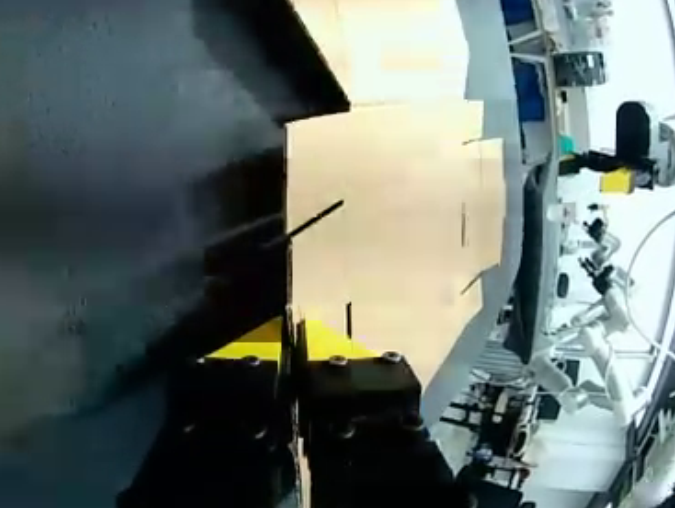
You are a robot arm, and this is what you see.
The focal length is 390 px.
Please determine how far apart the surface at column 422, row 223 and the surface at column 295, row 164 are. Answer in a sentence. My estimate is 0.110 m.
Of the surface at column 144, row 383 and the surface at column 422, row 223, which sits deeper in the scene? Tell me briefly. The surface at column 422, row 223.
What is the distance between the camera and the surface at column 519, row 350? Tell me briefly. 1.425 m or so.
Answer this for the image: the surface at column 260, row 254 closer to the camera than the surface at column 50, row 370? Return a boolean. false
